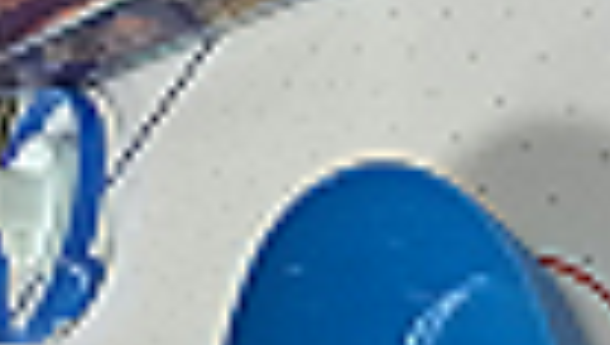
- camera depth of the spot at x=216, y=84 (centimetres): 46.3
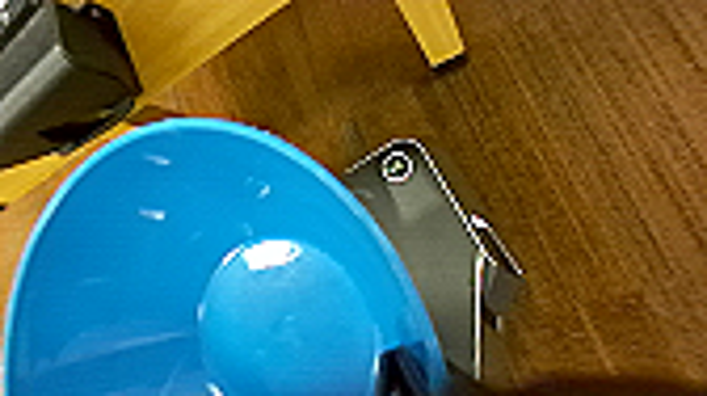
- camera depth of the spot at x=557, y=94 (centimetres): 81.7
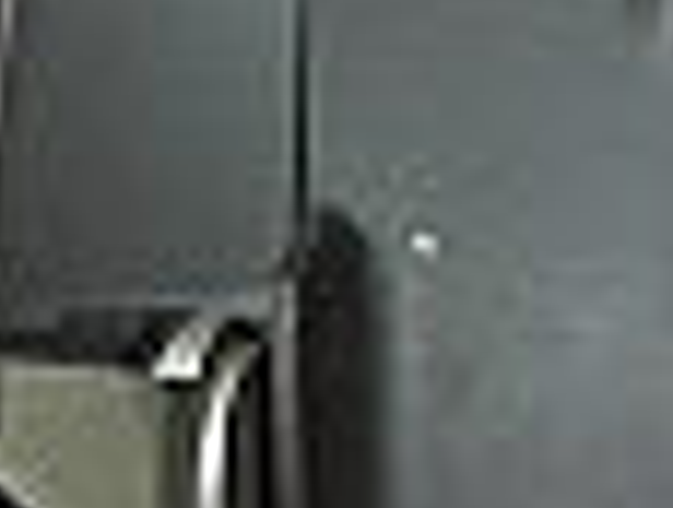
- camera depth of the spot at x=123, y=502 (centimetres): 31.7
